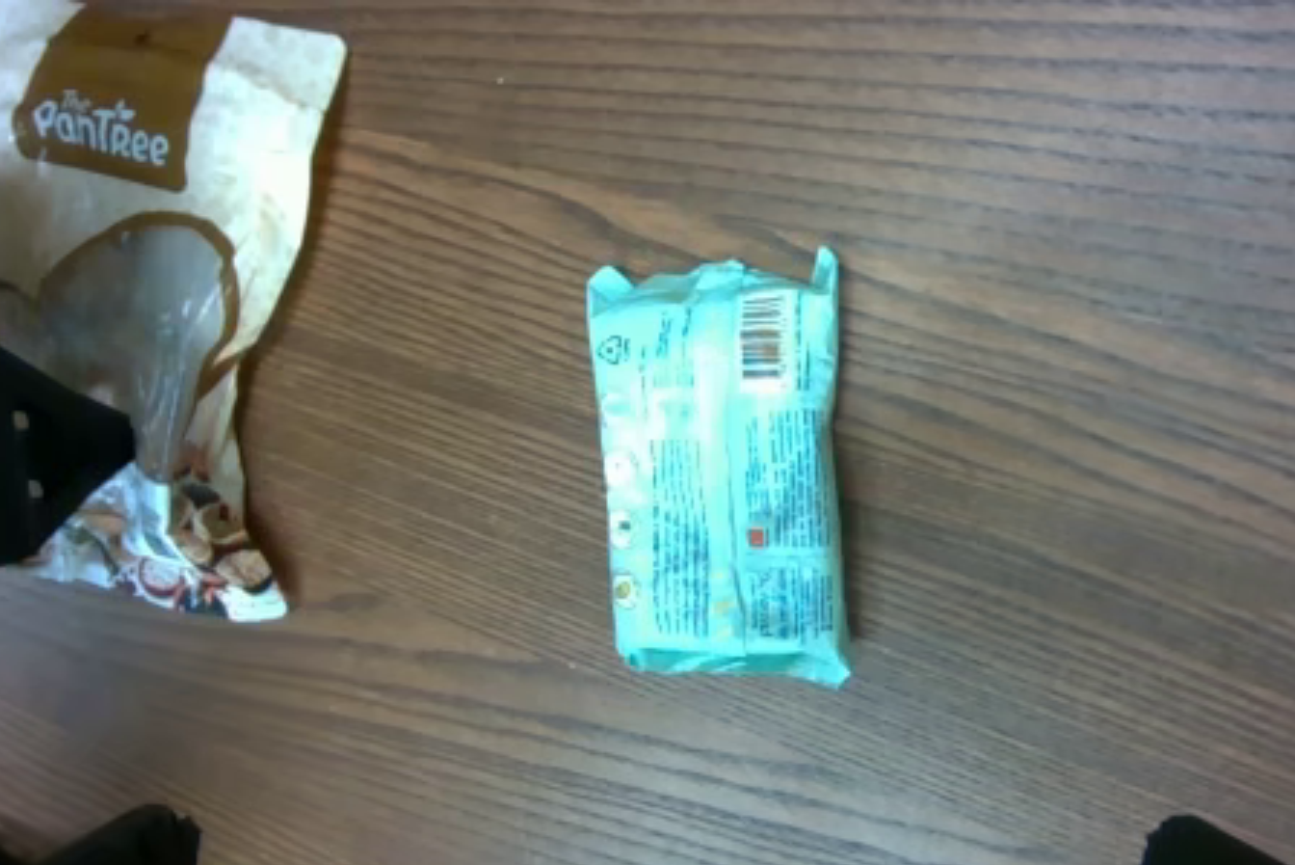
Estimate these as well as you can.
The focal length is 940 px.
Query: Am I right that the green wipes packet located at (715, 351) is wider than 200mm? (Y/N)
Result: N
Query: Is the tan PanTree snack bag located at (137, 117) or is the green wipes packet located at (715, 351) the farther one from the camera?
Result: The tan PanTree snack bag is further away.
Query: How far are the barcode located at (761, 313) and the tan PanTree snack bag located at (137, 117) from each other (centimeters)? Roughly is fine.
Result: Approximately 23cm.
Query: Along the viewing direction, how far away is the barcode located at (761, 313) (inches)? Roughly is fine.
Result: Looks like 11in.
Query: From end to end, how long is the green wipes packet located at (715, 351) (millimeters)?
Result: About 125mm, I think.
